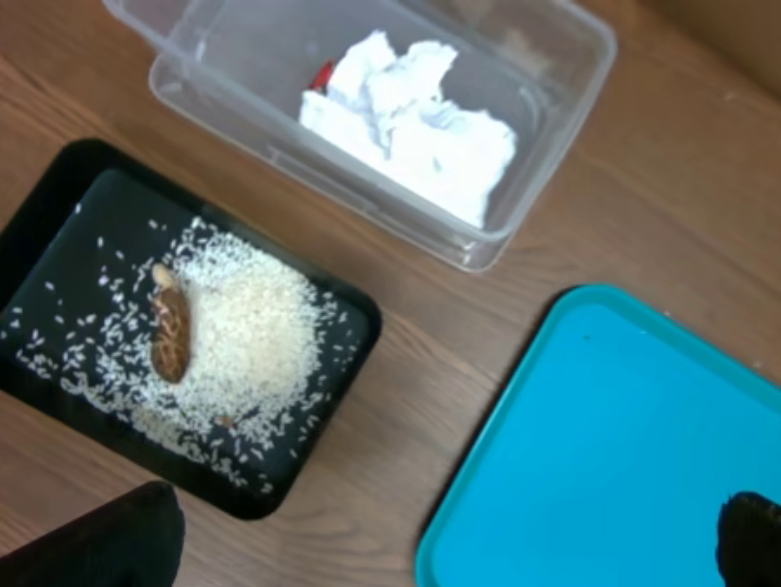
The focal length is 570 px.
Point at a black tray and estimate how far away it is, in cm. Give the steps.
Location: (98, 197)
Endpoints: (0, 236), (324, 425)
Apparent size = √((324 - 0)² + (425 - 236)²) = 375 px
Physical size ≈ 26.9 cm
Depth = focal length × physical size / apparent size = 570 × 26.9 / 375 = 40.9 cm
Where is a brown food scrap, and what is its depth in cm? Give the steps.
Location: (170, 303)
Endpoints: (170, 273), (170, 381)
Apparent size = 381 - 273 = 108 px
Physical size ≈ 8.5 cm
Depth = focal length × physical size / apparent size = 570 × 8.5 / 108 = 44.9 cm
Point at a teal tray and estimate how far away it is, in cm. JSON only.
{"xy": [637, 428], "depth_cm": 48.5}
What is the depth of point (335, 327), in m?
0.46
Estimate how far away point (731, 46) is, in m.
0.51
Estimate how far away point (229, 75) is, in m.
0.47
